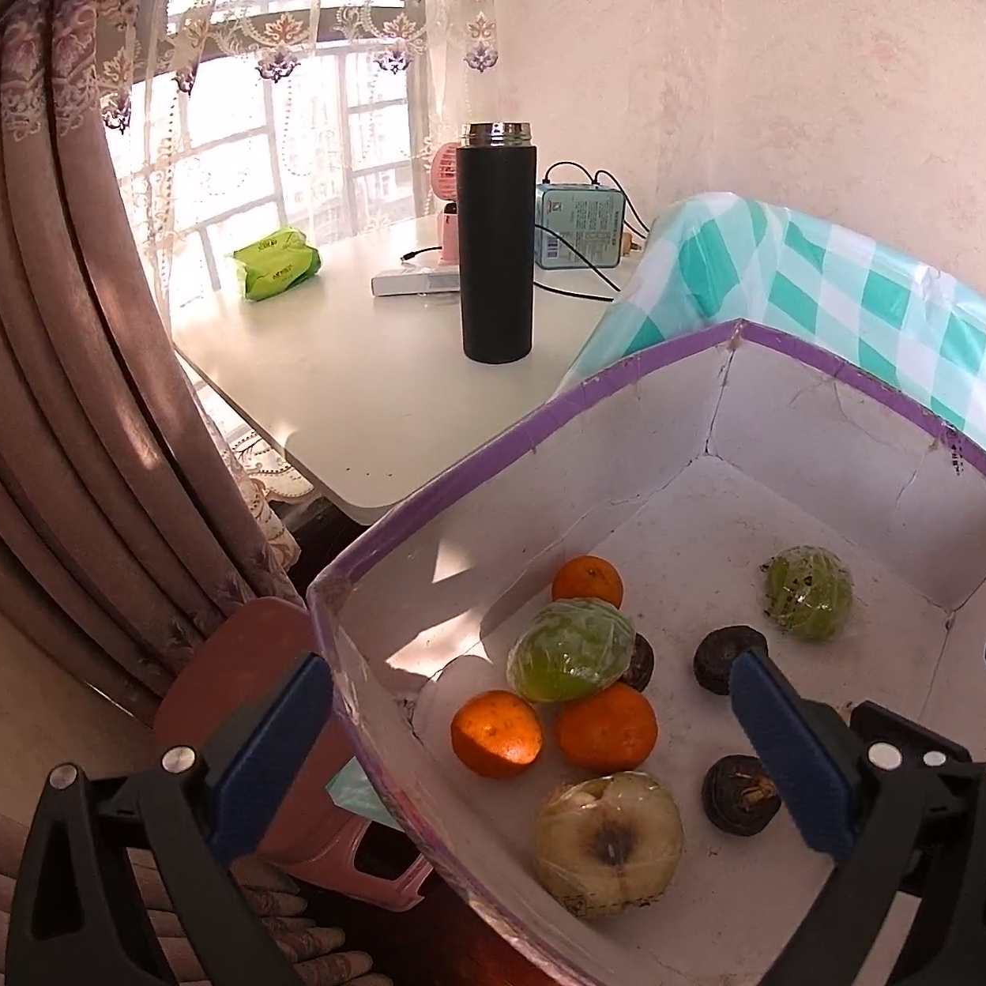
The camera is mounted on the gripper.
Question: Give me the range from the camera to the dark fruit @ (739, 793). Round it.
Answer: 18 cm

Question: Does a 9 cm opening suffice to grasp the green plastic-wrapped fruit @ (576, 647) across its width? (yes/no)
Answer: yes

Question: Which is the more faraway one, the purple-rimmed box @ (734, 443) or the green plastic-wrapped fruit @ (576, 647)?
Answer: the purple-rimmed box

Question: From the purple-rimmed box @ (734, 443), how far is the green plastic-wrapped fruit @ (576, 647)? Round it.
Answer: 22 cm

